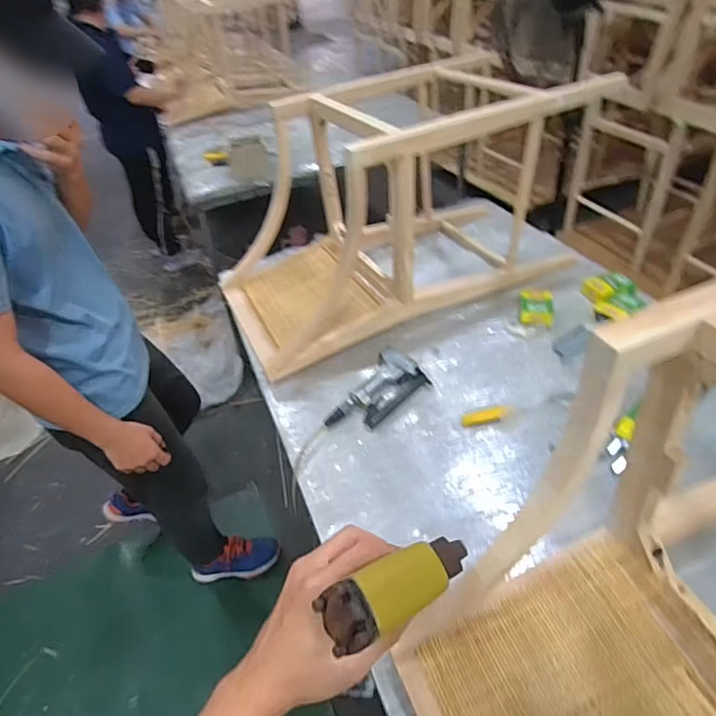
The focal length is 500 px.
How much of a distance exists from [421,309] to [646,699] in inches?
34.63

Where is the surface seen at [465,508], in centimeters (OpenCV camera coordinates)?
(19.3, 26.9, 90.0)

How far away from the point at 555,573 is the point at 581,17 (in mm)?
2105

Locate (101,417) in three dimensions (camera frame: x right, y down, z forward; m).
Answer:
(-0.494, 0.115, 0.969)

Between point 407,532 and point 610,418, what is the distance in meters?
0.47

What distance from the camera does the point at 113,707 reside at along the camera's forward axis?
1.43 metres

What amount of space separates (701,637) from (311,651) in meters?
0.56

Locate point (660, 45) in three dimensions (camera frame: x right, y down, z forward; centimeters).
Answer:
(120.7, -124.4, 200.4)

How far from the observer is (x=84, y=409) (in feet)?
3.11

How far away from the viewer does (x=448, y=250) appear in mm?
1502

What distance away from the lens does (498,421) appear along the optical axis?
101.9cm

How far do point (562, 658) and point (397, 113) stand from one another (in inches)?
54.85

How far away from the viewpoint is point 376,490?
96.8cm

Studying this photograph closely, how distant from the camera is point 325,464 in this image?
1015 millimetres

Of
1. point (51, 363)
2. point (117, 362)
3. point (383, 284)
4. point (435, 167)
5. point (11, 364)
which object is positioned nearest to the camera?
point (11, 364)

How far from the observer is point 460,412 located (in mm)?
1064

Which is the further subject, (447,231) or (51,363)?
(447,231)

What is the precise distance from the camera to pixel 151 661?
1.50 m

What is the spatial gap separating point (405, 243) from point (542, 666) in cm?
82.0

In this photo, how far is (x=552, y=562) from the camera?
2.379ft

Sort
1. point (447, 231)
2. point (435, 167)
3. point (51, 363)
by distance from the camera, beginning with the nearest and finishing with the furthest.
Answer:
point (51, 363) < point (447, 231) < point (435, 167)

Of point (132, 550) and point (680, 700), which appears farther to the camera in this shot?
point (132, 550)

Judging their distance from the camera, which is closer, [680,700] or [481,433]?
[680,700]
